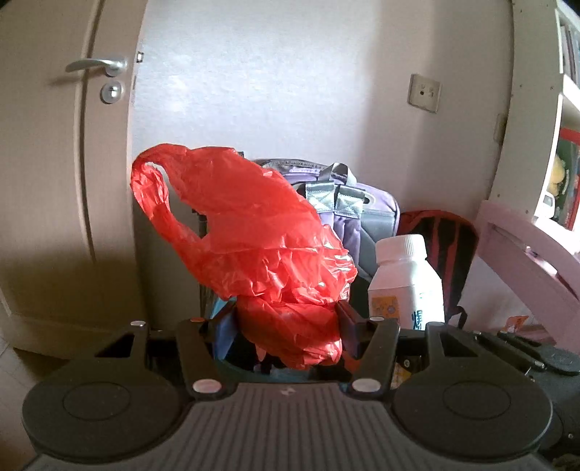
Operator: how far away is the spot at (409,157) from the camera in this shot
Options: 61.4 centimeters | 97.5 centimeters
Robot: 61.4 centimeters
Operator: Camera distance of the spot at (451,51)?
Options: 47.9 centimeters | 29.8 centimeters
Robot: 47.9 centimeters
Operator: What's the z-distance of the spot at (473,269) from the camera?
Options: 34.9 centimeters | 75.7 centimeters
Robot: 75.7 centimeters
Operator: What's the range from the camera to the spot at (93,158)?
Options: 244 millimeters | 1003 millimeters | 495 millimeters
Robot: 495 millimeters
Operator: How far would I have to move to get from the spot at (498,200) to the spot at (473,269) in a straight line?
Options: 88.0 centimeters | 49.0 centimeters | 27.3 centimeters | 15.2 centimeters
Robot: 27.3 centimeters
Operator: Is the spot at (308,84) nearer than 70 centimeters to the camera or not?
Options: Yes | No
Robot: Yes
